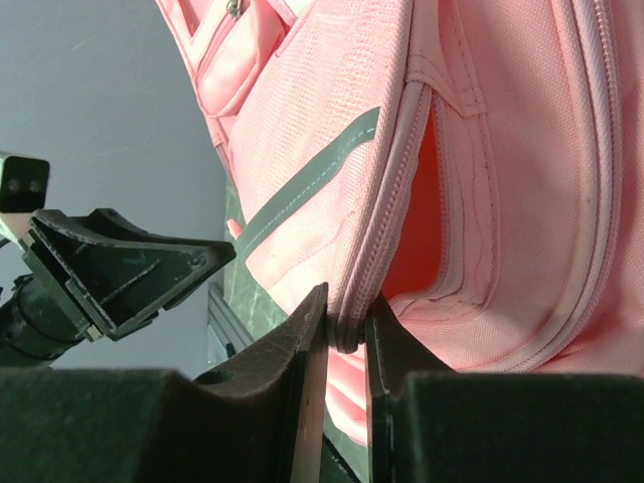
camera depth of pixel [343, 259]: 11.7 cm.
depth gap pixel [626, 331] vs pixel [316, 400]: 2.1 cm.
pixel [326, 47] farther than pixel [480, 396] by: 14.2 cm.
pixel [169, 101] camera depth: 63.9 cm.
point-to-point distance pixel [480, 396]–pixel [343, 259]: 8.7 cm.
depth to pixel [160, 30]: 60.7 cm.
